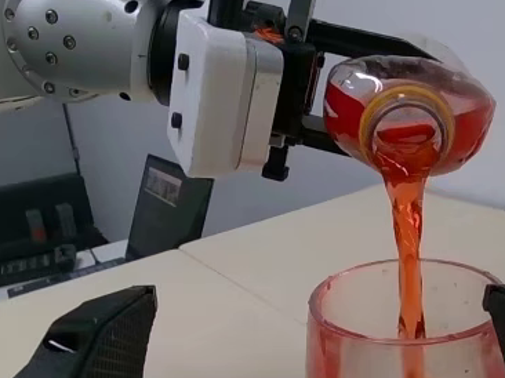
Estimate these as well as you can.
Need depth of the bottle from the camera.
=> Around 187 mm
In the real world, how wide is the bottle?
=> Around 60 mm
